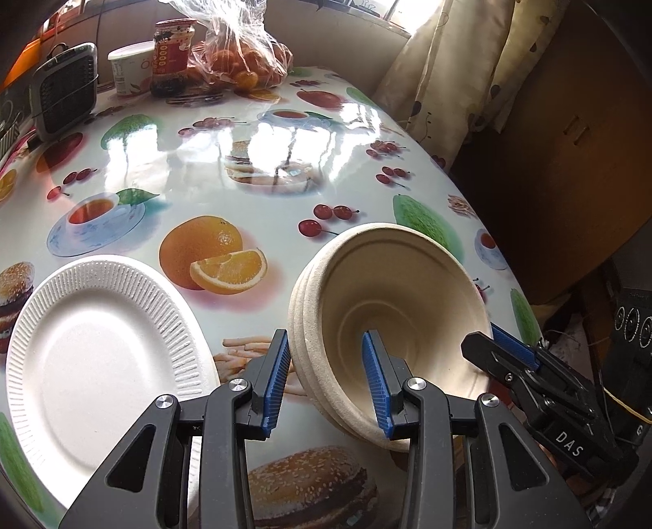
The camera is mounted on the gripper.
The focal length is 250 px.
Of the spot at 223,153 and the spot at 263,265, the one in front from the camera's view is the spot at 263,265.
The segment joining the spot at 215,172 and the spot at 245,248 has a length of 9.3 cm.
The spot at 476,274 lies at a distance from the spot at 223,153 of about 31.2 cm.
